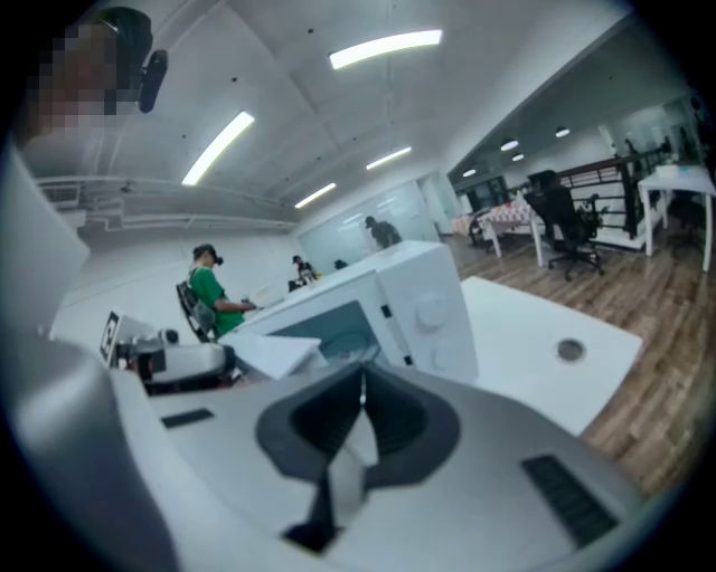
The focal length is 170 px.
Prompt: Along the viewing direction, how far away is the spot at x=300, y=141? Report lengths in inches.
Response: 114.5 inches

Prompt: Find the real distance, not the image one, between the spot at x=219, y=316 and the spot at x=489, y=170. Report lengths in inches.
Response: 248.4 inches

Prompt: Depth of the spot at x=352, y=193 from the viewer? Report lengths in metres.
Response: 4.909 metres

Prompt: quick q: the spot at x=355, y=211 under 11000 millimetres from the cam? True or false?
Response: True

